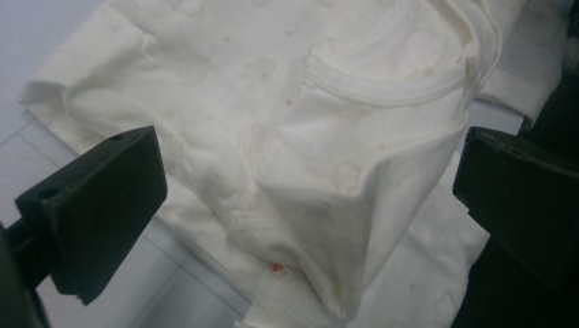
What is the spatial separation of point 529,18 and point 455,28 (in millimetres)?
69

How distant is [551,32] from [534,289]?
0.18 meters

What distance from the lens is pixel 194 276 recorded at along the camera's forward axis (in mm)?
124

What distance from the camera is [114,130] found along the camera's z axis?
132mm

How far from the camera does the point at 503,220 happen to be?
7.3 centimetres

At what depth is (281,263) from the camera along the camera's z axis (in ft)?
0.42

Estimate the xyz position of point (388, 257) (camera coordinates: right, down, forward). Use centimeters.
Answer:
(4.4, 4.1, 13.0)

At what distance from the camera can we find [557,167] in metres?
0.06

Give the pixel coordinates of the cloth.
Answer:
[320,171]

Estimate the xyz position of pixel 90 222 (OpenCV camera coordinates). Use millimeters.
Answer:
(-41, 12, 61)

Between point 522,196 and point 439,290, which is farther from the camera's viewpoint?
point 439,290

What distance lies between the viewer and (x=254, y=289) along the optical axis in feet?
0.41

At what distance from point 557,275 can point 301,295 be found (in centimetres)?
8.9

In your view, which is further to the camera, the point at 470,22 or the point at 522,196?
the point at 470,22

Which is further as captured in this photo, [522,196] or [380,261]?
[380,261]

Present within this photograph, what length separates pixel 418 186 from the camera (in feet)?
0.44

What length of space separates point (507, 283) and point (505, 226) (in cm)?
12.3

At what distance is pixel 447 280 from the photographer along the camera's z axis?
0.14m
